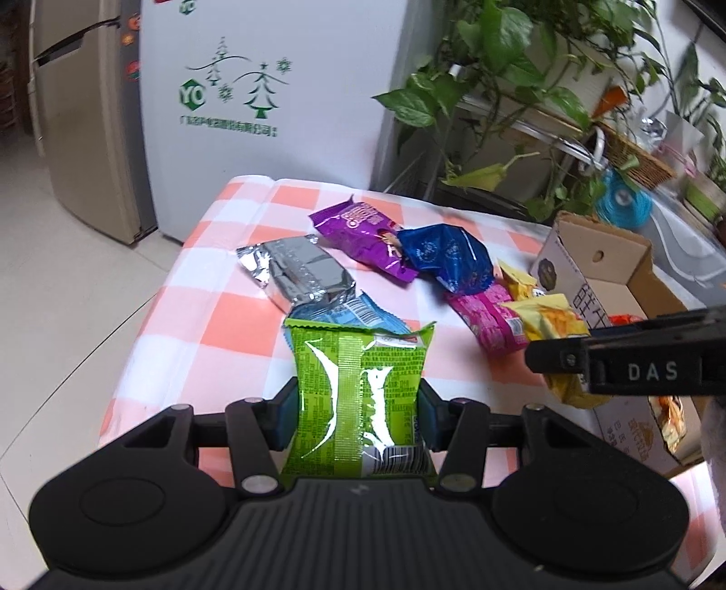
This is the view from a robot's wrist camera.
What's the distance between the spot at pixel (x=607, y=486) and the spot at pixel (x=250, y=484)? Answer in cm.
7.5 cm
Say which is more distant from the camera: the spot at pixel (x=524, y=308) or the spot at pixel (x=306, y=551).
the spot at pixel (x=524, y=308)
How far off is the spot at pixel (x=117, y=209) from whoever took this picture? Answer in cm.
62.4 cm
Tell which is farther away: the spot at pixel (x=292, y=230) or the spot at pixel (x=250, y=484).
the spot at pixel (x=292, y=230)
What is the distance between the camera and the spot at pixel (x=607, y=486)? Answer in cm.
4.8 cm
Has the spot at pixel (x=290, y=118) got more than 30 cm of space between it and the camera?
yes
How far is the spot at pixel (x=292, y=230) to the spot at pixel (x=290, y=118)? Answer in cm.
19.9 cm
